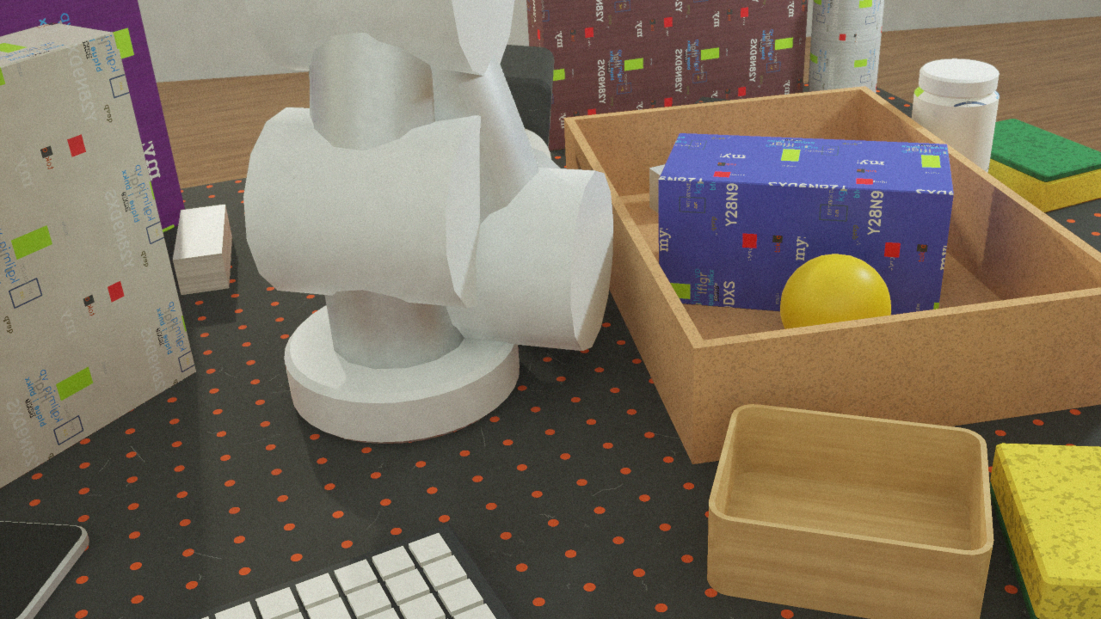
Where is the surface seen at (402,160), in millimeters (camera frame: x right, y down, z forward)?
(-79, -80, 598)

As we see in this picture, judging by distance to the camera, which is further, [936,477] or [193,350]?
[193,350]

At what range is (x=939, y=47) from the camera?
3357 millimetres

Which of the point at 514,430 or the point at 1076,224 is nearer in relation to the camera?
the point at 514,430

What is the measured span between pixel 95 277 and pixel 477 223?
227 millimetres

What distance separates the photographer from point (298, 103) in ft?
10.48

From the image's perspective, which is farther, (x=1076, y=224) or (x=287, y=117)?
(x=1076, y=224)

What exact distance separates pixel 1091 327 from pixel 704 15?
53.0 cm

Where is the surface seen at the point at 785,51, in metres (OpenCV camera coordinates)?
(0.228, -0.250, 1.083)

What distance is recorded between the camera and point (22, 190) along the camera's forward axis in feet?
1.98

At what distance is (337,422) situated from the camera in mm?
650

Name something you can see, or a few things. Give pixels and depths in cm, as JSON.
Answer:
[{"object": "tray", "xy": [851, 497], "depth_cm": 58.5}, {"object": "box", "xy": [801, 215], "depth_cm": 72.3}]

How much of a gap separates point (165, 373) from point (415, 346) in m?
0.18

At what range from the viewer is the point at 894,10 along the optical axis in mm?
3512

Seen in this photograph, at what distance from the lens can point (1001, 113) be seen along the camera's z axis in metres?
2.83

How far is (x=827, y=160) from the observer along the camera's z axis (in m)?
0.75

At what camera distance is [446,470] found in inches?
24.71

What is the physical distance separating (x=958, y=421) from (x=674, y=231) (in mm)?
221
